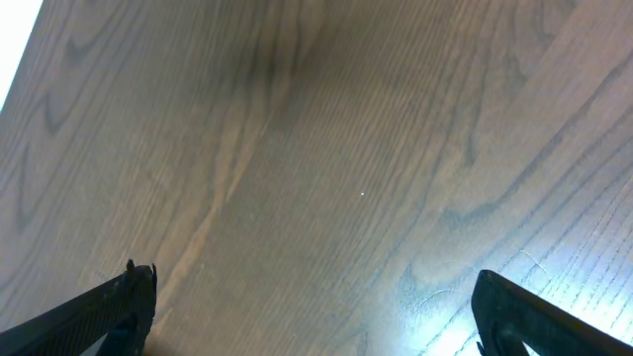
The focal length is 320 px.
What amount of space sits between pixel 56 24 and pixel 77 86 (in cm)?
8.6

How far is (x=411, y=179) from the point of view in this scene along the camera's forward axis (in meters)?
0.28

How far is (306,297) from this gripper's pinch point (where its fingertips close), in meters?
0.23

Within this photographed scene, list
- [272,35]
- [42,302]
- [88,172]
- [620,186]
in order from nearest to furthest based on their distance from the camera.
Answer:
[620,186] < [272,35] < [88,172] < [42,302]

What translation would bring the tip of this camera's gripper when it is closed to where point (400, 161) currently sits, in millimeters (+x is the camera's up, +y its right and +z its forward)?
(48, 77, 189)

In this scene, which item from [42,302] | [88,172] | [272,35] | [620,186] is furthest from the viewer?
[42,302]

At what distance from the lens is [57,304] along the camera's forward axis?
1.331 feet

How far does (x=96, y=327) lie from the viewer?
71mm

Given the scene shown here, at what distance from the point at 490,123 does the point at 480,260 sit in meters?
0.12

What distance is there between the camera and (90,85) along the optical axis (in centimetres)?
38.3

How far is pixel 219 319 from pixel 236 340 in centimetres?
2.8

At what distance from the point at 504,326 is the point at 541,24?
268 mm

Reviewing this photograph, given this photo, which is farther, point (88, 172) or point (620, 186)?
point (88, 172)

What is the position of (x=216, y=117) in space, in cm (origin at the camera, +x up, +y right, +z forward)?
(6.2, -10.2, 33.5)

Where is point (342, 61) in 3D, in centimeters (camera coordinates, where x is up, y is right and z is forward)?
(10.6, 2.7, 29.7)

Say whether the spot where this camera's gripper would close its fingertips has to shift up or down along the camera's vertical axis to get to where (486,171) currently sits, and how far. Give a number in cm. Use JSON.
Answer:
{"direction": "up", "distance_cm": 3.9}

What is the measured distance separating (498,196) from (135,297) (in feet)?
0.88

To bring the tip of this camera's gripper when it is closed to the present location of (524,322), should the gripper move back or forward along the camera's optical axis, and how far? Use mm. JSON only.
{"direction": "back", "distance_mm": 22}

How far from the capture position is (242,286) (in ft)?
1.08

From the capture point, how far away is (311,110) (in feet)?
1.00

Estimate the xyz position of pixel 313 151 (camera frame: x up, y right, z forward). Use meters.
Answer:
(0.024, 0.000, 0.306)

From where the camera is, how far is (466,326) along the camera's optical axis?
0.892 ft

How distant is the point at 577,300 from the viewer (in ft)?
0.82

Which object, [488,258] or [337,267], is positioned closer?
[488,258]

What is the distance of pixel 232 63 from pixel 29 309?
0.42 meters

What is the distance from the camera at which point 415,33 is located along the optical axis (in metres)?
0.28

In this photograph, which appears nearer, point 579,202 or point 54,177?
point 579,202
